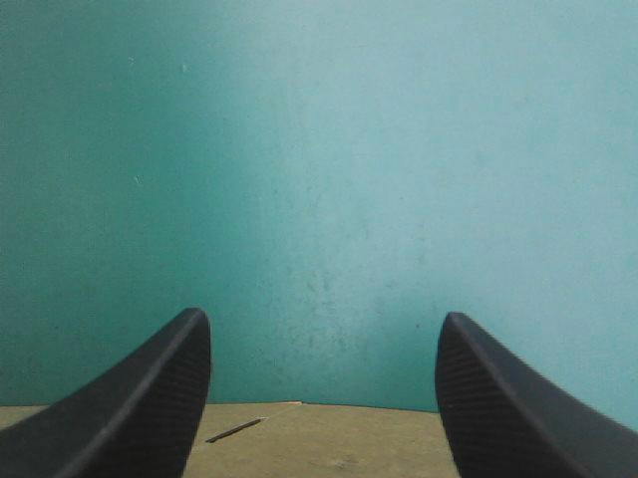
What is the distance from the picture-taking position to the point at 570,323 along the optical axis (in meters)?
0.28

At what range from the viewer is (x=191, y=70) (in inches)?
14.59

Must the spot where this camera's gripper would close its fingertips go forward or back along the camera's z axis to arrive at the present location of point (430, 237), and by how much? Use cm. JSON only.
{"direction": "forward", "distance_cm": 18.1}

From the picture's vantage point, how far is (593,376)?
0.876 feet

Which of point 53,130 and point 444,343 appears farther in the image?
point 53,130

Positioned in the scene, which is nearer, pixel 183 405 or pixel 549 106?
pixel 183 405

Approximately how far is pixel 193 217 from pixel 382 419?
0.592 ft

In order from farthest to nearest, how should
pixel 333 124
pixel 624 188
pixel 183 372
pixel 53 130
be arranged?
pixel 53 130 > pixel 333 124 > pixel 624 188 > pixel 183 372

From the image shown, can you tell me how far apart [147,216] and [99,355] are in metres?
0.10

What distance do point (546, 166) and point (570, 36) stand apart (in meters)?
0.09

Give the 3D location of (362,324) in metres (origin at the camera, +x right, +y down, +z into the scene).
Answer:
(0.027, 0.067, 0.302)

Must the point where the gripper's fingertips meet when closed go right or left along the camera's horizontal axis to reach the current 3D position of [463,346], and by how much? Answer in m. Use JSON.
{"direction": "right", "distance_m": 0.029}

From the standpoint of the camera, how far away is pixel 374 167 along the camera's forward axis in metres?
0.32

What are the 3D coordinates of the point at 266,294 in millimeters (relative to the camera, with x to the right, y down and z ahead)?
(-33, 51, 320)

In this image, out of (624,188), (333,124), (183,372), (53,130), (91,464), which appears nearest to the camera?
(91,464)

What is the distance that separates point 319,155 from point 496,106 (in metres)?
0.12

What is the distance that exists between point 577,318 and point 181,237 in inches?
9.90

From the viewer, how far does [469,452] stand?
0.327ft

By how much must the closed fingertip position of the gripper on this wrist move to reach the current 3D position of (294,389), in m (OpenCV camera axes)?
(-0.016, 0.075, 0.181)

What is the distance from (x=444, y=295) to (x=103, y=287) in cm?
23.3

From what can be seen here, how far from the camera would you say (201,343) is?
4.42 inches

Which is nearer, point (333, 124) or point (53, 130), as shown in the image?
point (333, 124)

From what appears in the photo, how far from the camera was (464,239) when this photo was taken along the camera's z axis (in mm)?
298

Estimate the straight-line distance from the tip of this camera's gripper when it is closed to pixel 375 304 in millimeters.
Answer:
185

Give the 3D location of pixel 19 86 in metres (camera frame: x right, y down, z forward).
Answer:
(-0.244, -0.106, 0.407)

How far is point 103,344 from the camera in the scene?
1.115 feet

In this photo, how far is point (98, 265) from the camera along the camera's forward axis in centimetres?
35.4
